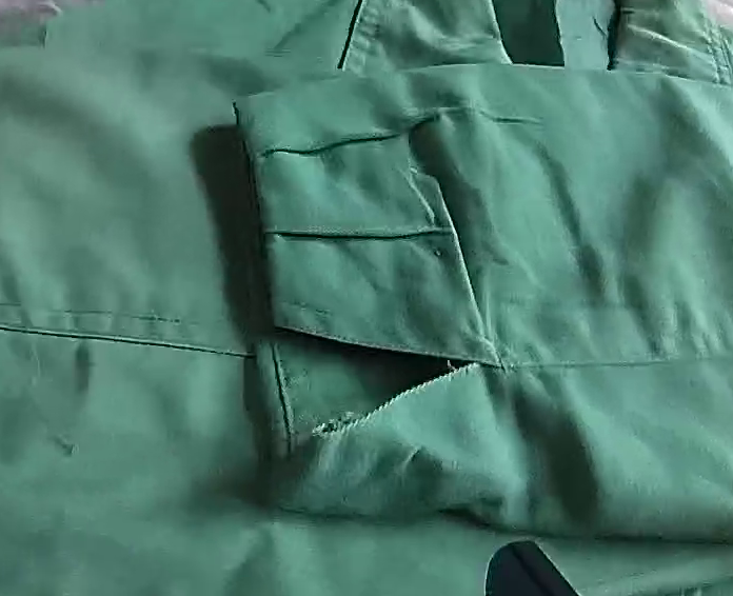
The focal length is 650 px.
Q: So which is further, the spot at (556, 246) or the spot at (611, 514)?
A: The spot at (556, 246)
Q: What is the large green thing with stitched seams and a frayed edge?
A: A piece of clothing
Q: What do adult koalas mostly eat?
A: Eucalyptus leaves
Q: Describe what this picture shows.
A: A close view of green fabric clothing laid out with folds, seams and an open seam with a frayed edge, and a dark tip poking in at the bottom.
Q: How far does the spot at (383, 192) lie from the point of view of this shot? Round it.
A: ~20 centimetres
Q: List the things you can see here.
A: Green garment, dark rounded tip at the bottom edge
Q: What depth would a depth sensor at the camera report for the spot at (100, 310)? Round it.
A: ~18 centimetres
